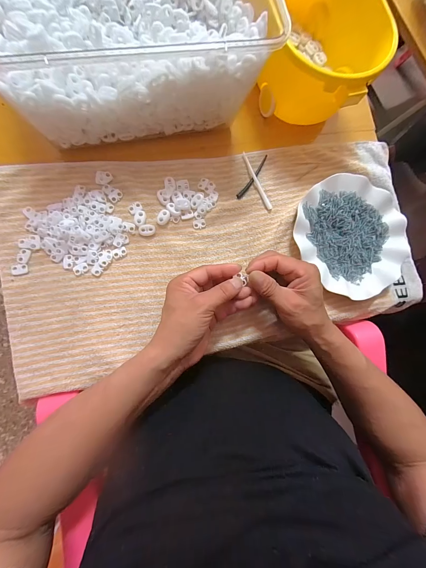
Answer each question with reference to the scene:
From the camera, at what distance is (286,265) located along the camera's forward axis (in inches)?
11.08

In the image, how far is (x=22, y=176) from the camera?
312 millimetres

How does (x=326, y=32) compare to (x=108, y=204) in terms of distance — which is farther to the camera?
(x=326, y=32)

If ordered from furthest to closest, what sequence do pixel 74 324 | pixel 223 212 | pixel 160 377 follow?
pixel 223 212, pixel 74 324, pixel 160 377

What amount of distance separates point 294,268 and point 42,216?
1.057 ft

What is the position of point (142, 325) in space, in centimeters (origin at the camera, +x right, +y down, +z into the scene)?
(-9.3, 5.6, 31.5)

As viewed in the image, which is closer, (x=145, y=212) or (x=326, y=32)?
(x=145, y=212)

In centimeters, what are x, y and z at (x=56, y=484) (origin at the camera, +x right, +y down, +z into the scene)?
(-15.0, 19.2, 22.8)

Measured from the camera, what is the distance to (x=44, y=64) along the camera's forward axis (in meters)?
0.238

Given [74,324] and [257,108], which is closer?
[74,324]

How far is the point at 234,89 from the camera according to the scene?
282 millimetres

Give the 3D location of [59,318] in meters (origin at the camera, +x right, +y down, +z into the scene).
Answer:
(-0.195, 0.044, 0.302)

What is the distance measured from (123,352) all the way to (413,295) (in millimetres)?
462

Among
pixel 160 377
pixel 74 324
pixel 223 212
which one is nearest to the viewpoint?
pixel 160 377

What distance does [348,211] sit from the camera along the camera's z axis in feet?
1.205

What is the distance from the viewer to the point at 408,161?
3.582ft

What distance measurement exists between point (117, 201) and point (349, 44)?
0.423 meters

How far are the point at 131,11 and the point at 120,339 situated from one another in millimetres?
396

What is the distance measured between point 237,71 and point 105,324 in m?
0.333

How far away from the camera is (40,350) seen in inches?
11.59

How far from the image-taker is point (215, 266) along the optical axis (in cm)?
28.9

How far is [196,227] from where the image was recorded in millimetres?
342

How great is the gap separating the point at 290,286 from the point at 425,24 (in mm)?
616
